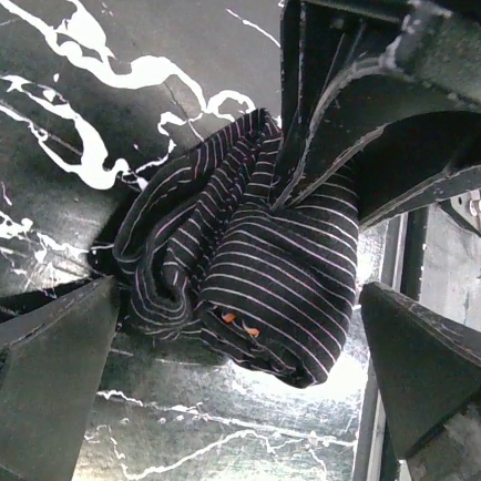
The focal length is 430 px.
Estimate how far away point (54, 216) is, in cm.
14.4
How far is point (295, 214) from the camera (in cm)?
15.7
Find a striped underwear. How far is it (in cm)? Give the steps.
Position in the image: (243, 277)
Edge pixels: (138, 198), (355, 275)
Span in the image = sqrt((355 - 138)^2 + (275 - 198)^2) = 230 px
Real span ≈ 8.3 cm
Depth = focal length * real span / span in the image = 430 * 8.3 / 230 = 15.5 cm
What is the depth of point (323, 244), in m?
0.15
